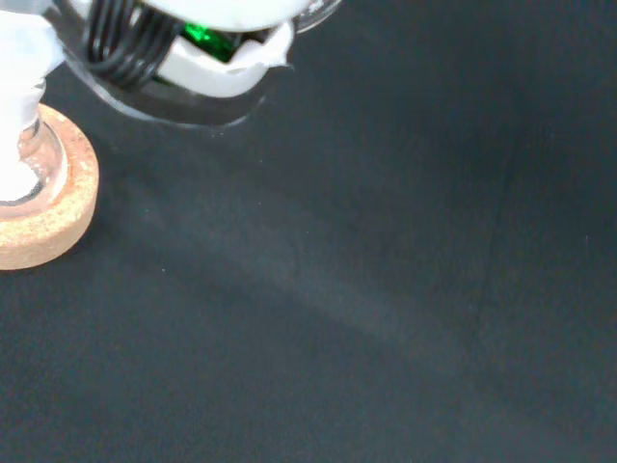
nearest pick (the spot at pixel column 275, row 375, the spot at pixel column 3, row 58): The spot at pixel column 3, row 58
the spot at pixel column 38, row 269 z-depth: 29 cm
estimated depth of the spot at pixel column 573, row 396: 38 cm
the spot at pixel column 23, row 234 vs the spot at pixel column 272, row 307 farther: The spot at pixel column 272, row 307
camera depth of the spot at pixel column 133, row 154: 33 cm
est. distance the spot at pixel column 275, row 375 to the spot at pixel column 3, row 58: 20 cm
